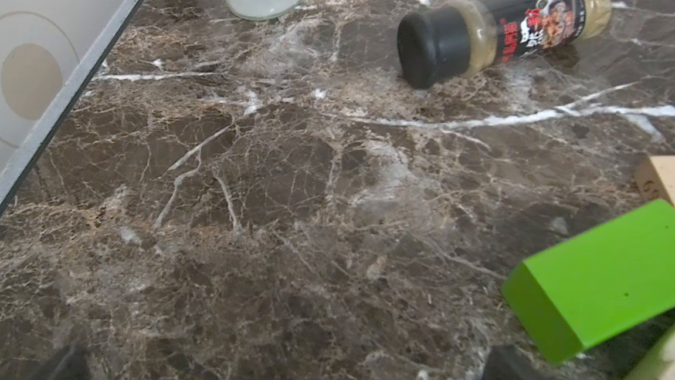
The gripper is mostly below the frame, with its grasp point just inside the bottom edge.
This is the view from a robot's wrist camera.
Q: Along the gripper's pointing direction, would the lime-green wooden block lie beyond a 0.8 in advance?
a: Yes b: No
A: a
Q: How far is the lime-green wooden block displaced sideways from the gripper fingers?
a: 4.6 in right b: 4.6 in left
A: a
